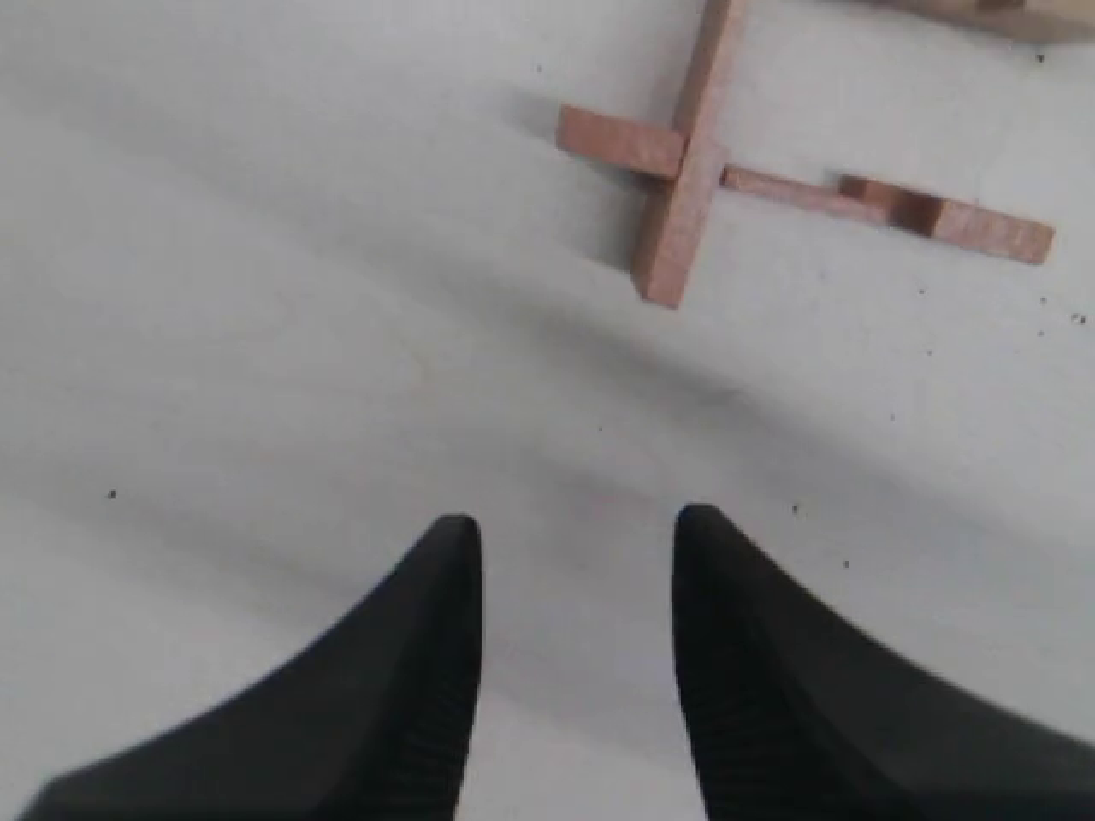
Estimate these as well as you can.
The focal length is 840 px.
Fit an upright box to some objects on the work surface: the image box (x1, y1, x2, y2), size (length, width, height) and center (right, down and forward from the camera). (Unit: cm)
wooden block: [840, 176, 1056, 265]; [2.6, 0.6, 2.3]; [6.3, -3.1, 13.6] cm
wooden block: [633, 140, 729, 308]; [2.5, 0.8, 1.9]; [2.0, -3.2, 13.9] cm

